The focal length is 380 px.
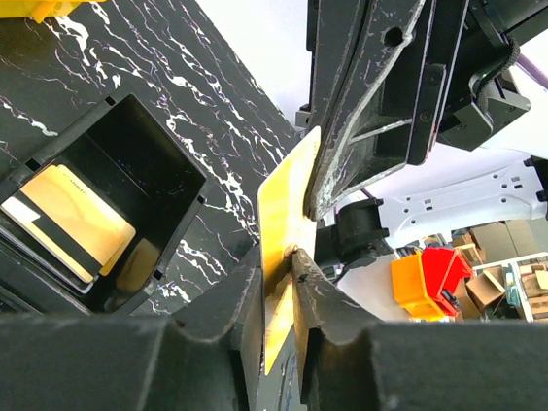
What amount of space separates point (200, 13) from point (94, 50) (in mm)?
252

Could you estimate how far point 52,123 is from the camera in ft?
1.125

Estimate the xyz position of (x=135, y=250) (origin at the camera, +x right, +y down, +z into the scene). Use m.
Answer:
(-0.123, 0.040, 0.340)

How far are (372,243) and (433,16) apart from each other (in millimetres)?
392

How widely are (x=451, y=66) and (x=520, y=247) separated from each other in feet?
13.867

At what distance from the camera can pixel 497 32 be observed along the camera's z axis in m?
0.215

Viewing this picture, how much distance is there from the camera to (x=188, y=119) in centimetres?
49.8

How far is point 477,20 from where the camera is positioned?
0.211 metres

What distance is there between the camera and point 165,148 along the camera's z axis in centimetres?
36.1

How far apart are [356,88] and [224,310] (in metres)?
0.103

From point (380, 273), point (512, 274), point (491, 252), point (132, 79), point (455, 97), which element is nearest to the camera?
point (455, 97)

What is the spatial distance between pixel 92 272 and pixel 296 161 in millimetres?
245

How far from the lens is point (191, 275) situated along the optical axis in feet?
1.380

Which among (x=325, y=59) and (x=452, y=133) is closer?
(x=325, y=59)

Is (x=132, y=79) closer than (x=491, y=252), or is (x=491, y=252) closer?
(x=132, y=79)

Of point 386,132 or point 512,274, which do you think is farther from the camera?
point 512,274

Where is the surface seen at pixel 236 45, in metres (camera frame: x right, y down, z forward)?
(-0.067, -0.286, 0.676)

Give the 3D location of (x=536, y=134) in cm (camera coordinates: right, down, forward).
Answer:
(23.5, -6.4, 33.1)

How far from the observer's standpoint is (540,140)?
337 millimetres

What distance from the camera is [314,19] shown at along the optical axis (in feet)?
0.579

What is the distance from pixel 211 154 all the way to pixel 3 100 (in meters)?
0.245

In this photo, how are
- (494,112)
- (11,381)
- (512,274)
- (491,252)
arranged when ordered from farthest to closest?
(491,252)
(512,274)
(494,112)
(11,381)

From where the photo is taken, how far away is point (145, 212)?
15.18 inches
